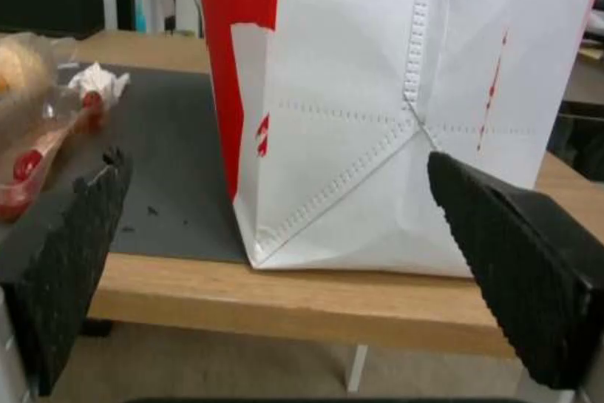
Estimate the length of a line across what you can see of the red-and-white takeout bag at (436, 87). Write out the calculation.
True size ≈ 24.7 cm
Endpoints: (214, 87), (566, 87)
Apparent size = 566 - 214 = 352 px
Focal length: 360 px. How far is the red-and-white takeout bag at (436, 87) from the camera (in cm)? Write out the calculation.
Depth = focal length * true size / apparent size = 360 * 24.7 / 352 = 25.3 cm
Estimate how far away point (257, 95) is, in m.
0.245
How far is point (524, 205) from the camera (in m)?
0.087
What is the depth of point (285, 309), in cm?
26.2
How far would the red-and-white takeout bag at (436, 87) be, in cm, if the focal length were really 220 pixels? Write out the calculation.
Depth = focal length * true size / apparent size = 220 * 24.7 / 352 = 15.4 cm
